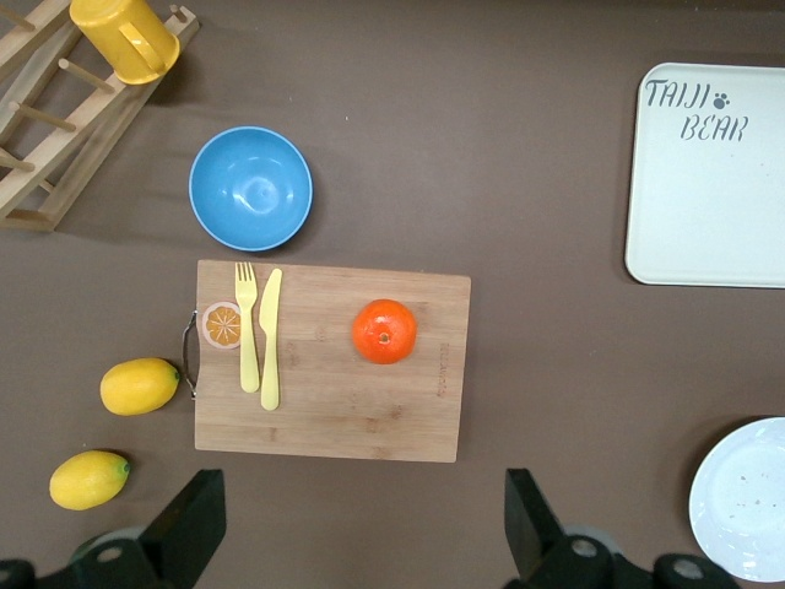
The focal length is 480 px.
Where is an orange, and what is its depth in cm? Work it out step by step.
Pixel: (385, 325)
Edge pixels: (352, 331), (416, 331)
Size in pixels = 416 - 352 = 64 px
True size ≈ 7.2 cm
Depth = focal length · true size / size in pixels = 480 · 7.2 / 64 = 54.0 cm
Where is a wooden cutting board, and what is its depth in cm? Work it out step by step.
Pixel: (347, 408)
Edge pixels: (200, 354), (462, 369)
Size in pixels = √((462 - 200)² + (369 - 354)²) = 262 px
True size ≈ 32.2 cm
Depth = focal length · true size / size in pixels = 480 · 32.2 / 262 = 59.0 cm
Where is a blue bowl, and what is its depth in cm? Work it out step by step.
Pixel: (249, 183)
Edge pixels: (189, 188), (312, 188)
Size in pixels = 312 - 189 = 123 px
True size ≈ 13.4 cm
Depth = focal length · true size / size in pixels = 480 · 13.4 / 123 = 52.3 cm
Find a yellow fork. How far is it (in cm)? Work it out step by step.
Pixel: (247, 293)
Edge pixels: (245, 262), (249, 391)
Size in pixels = √((249 - 245)² + (391 - 262)²) = 129 px
True size ≈ 15.7 cm
Depth = focal length · true size / size in pixels = 480 · 15.7 / 129 = 58.4 cm
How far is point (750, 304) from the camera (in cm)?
61.2
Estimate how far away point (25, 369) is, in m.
0.58
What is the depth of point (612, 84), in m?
0.58
